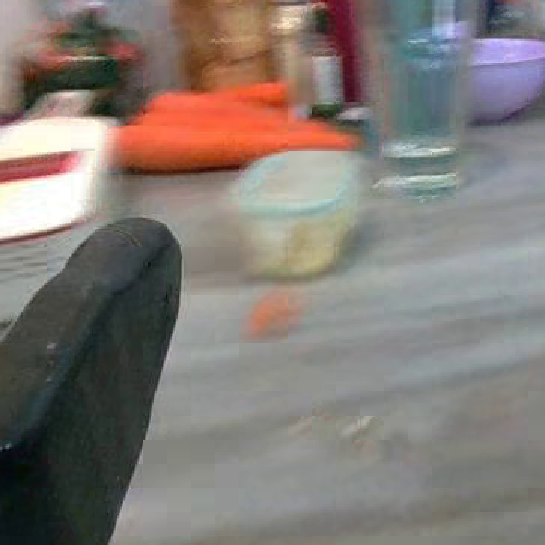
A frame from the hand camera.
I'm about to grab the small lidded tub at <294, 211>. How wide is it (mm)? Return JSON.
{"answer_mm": 68}
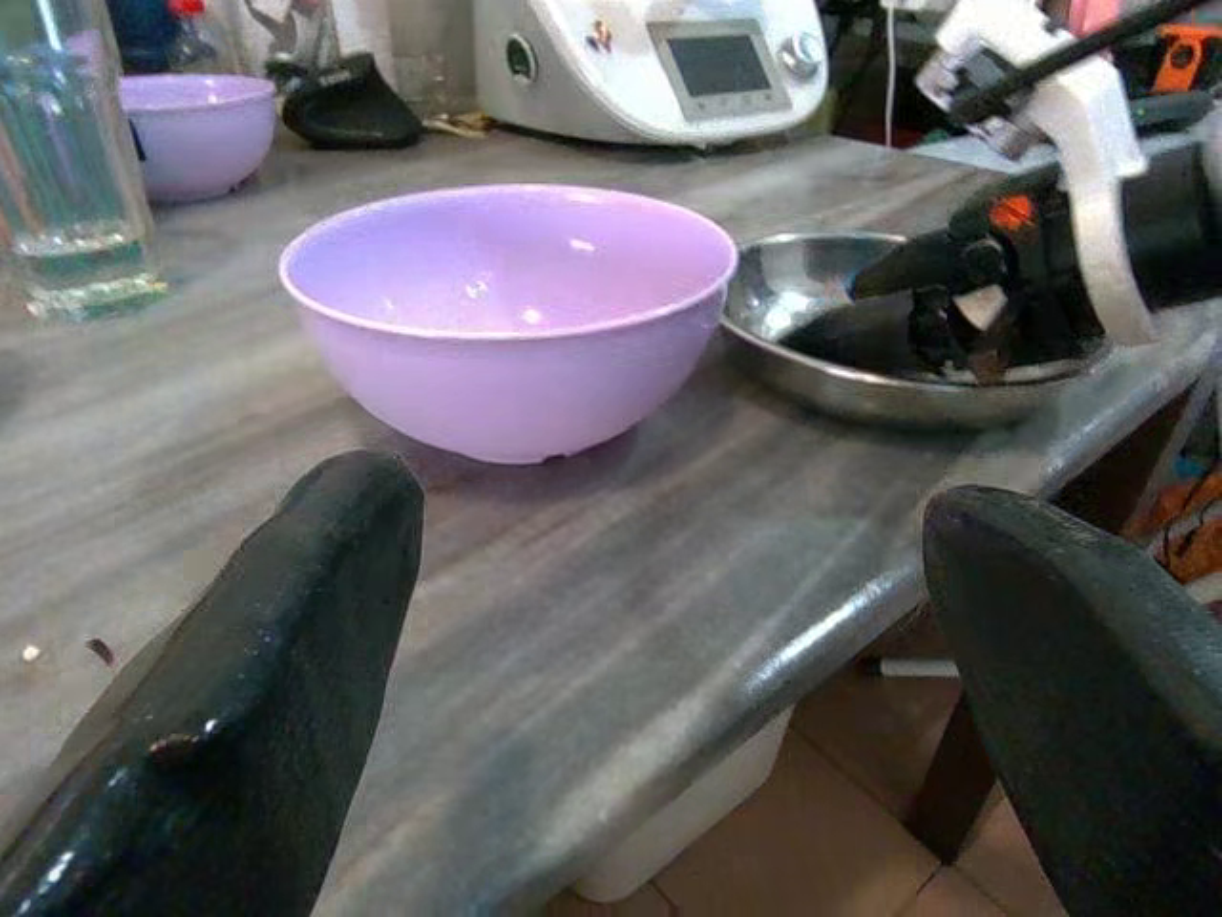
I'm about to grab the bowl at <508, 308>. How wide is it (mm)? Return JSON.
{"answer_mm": 116}
